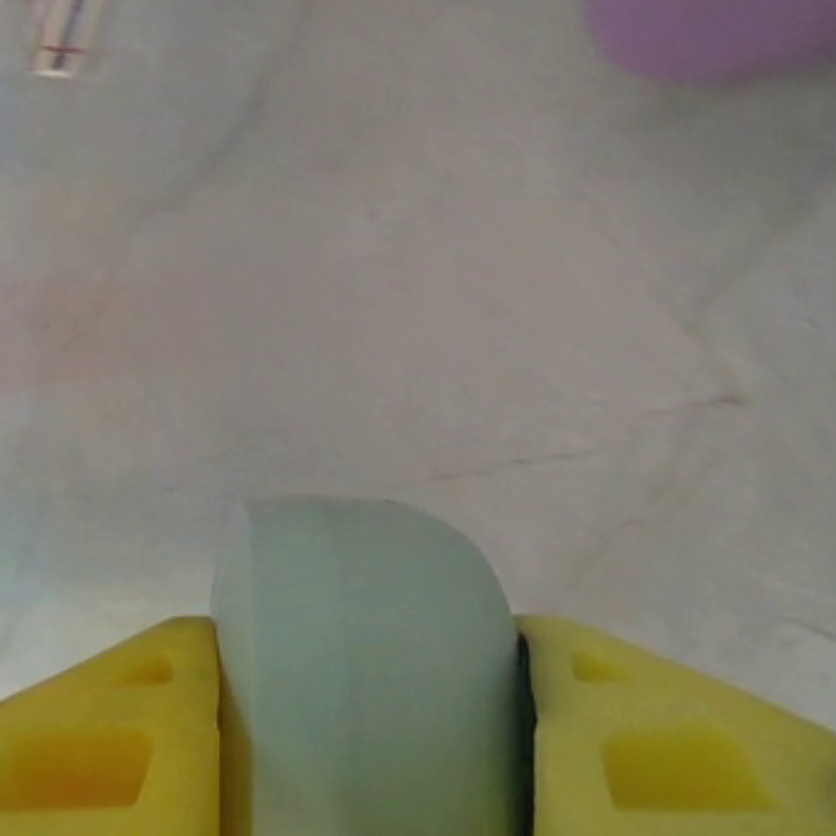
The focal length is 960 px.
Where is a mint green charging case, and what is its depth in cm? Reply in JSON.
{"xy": [361, 666], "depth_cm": 7.7}
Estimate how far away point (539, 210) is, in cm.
23.5
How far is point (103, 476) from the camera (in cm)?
48.6
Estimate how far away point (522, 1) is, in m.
0.235
